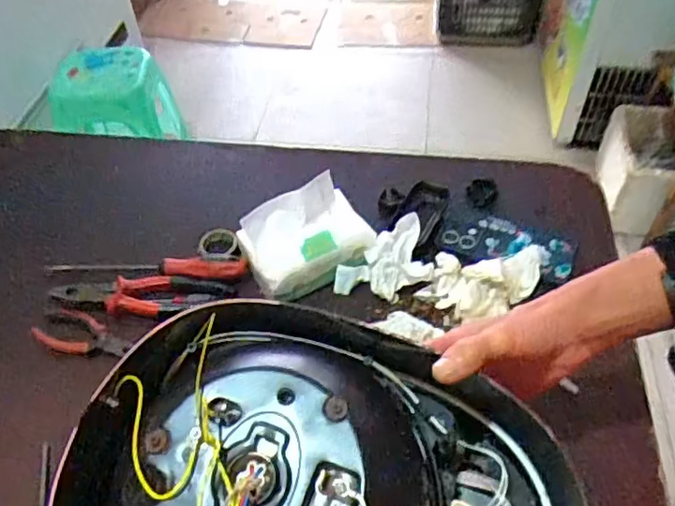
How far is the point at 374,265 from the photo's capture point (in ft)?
2.316

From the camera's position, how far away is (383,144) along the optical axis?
2.607 meters

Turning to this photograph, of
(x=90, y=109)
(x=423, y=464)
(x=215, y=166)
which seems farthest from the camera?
(x=90, y=109)

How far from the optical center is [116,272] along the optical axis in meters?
0.721

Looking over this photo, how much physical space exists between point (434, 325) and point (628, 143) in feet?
4.555

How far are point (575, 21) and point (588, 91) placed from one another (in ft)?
0.695

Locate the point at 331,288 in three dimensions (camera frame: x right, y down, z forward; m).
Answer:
(-0.007, 0.041, 0.705)

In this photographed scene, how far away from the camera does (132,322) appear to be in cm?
67.7

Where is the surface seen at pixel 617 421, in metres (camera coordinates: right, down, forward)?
(0.272, 0.163, 0.587)

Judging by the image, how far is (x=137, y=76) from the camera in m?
1.758

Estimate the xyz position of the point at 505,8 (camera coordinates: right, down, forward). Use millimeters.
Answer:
(674, -977, 2418)

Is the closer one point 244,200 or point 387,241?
point 387,241

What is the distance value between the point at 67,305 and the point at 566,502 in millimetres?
556

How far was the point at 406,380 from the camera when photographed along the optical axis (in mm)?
515

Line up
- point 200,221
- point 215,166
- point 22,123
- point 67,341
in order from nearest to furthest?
1. point 67,341
2. point 215,166
3. point 200,221
4. point 22,123

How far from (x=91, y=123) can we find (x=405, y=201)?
4.007 ft

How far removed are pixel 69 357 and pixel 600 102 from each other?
1711 mm

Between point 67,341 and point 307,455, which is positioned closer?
point 307,455

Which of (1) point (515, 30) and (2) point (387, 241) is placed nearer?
(2) point (387, 241)

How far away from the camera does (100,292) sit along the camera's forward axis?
701 mm

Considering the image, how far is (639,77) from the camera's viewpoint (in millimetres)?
1808

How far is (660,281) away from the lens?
0.432 m

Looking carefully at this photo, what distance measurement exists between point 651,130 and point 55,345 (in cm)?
173.5
